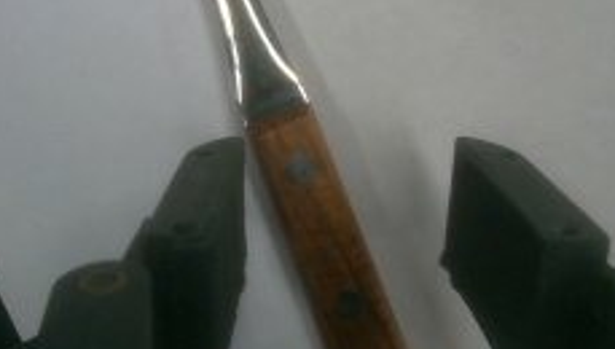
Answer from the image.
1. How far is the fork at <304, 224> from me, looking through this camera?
4.3 in.
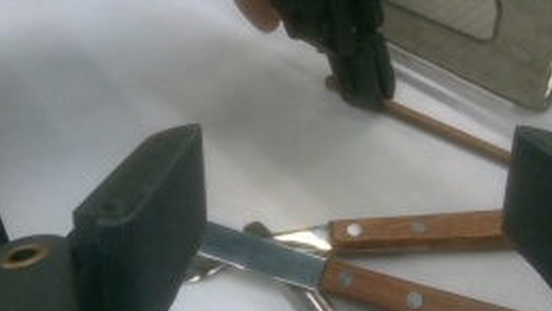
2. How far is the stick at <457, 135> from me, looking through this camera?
9.2 in.
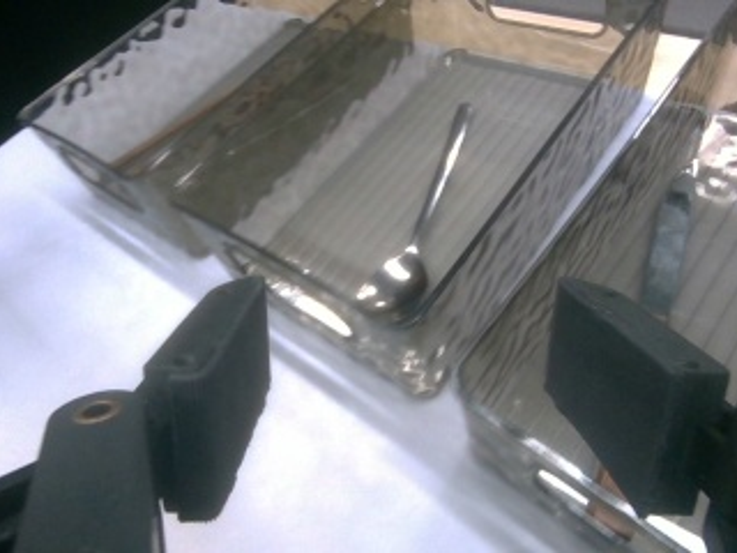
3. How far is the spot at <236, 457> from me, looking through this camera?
3.1 in.
